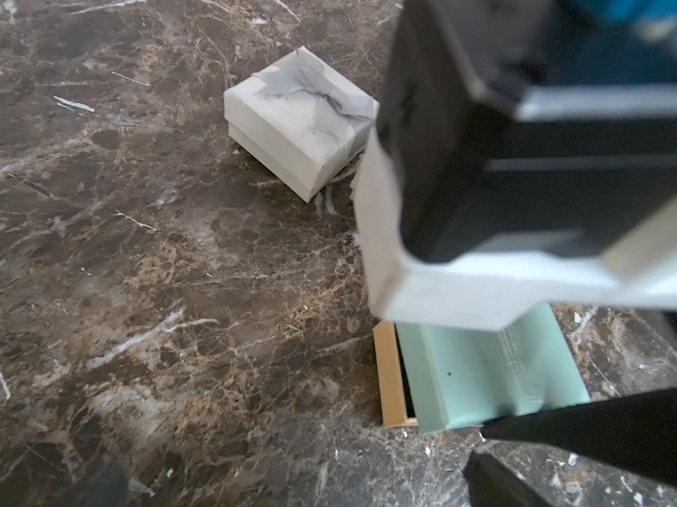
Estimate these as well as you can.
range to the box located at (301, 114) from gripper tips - 17.4 cm
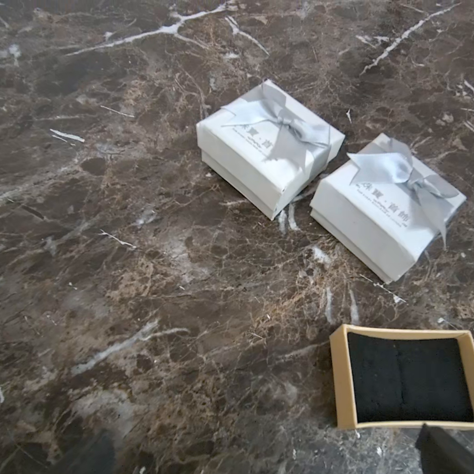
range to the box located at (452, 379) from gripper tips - 12.4 cm
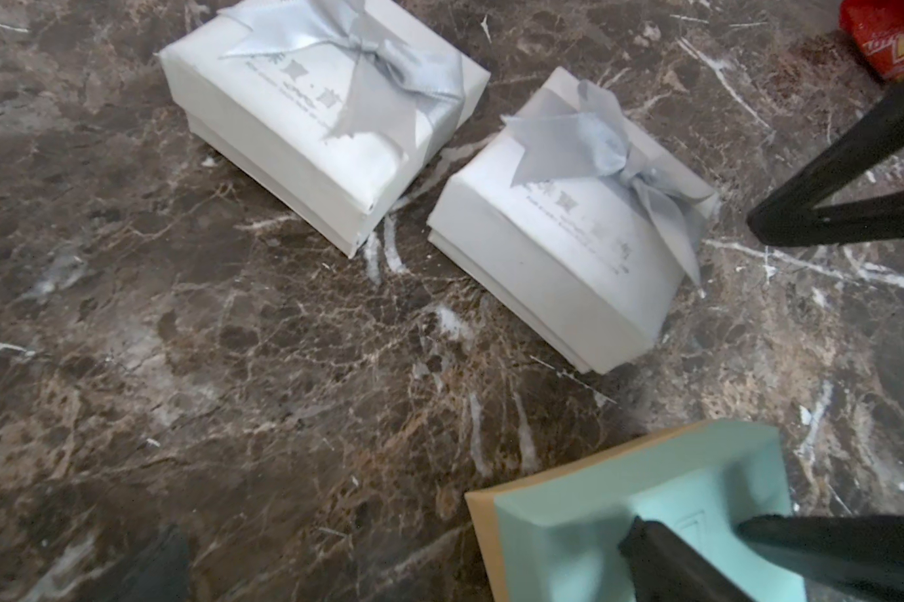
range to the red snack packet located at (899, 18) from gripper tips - 43.0 cm
